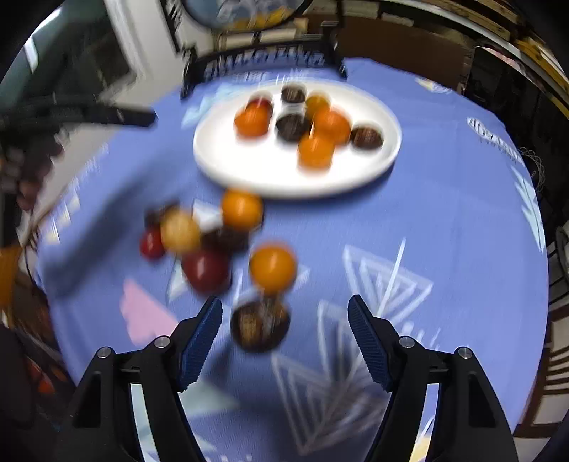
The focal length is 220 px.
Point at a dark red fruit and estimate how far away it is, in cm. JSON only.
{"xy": [206, 270], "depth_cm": 15.3}
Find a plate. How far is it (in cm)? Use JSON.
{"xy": [270, 170], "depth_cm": 22.8}
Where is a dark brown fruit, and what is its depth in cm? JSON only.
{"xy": [259, 327], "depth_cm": 14.0}
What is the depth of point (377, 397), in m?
0.121
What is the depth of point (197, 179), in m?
0.246
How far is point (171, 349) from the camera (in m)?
0.068
